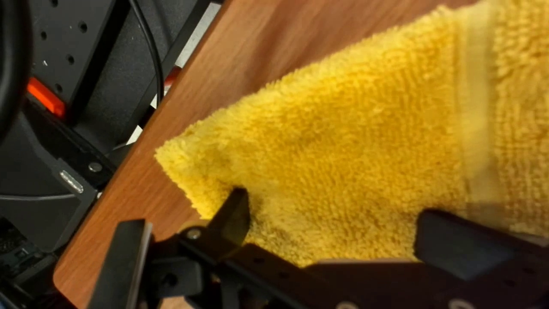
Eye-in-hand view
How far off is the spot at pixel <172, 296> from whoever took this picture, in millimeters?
80 mm

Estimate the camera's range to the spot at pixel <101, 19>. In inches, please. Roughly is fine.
8 in

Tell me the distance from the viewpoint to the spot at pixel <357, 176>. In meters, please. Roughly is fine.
0.14 m

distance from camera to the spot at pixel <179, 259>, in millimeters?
94 mm

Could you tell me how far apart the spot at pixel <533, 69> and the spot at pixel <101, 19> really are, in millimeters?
226 mm

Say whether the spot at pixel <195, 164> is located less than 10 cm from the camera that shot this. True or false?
false

